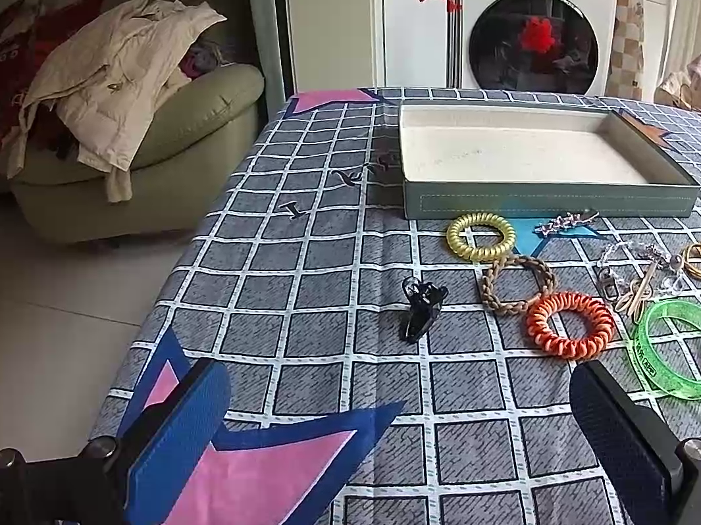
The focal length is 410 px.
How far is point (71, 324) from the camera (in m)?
0.923
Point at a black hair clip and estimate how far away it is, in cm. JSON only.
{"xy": [424, 295], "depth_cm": 23.3}
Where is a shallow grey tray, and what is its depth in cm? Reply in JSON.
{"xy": [508, 158], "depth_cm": 41.4}
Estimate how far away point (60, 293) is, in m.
1.019
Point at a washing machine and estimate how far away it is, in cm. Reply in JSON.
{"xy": [537, 10], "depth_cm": 119.8}
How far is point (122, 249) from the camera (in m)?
1.188
